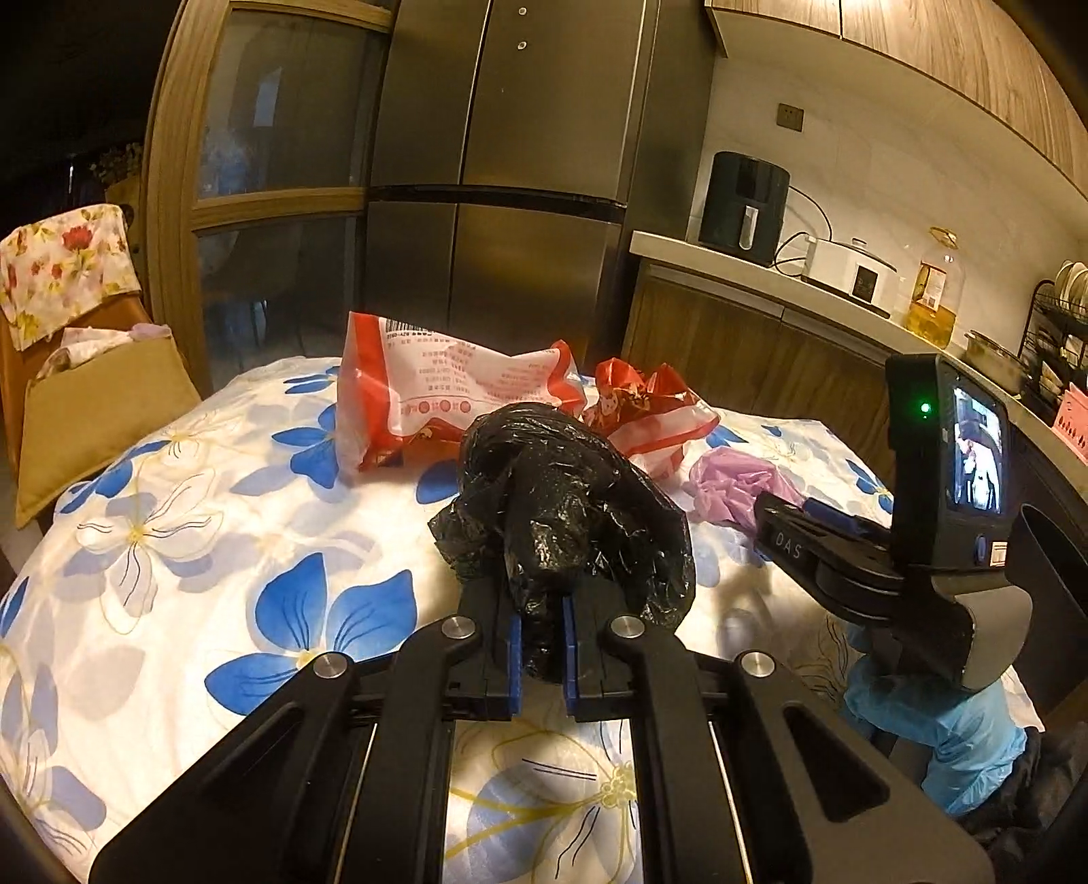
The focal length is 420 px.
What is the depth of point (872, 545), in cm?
11.6
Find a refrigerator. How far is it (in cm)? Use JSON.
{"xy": [538, 130], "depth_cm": 66.1}
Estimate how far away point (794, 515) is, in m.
0.15
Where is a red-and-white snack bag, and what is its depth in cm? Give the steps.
Location: (647, 419)
Endpoints: (596, 370), (685, 441)
Apparent span = sqrt((685 - 596)**2 + (441 - 370)**2) = 114 px
Actual span ~ 7.1 cm
Distance from the camera = focal length * actual span / apparent span = 420 * 7.1 / 114 = 26.2 cm
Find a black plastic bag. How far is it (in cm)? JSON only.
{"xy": [549, 508], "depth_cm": 9.7}
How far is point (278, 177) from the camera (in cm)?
75.5
